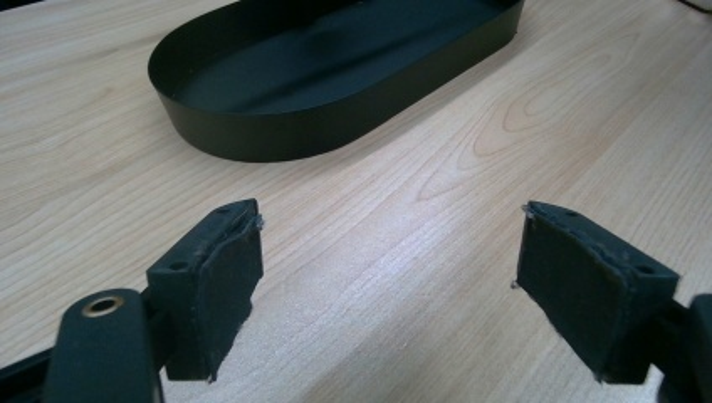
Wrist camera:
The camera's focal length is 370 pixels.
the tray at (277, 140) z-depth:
0.186 metres
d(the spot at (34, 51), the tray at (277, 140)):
0.269 metres
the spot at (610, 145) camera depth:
0.196 metres
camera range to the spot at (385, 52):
0.270 metres
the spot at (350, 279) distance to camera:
0.148 metres
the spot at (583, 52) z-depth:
0.264 metres
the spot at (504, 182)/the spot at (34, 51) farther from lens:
The spot at (34, 51)
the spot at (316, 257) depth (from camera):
0.156 metres
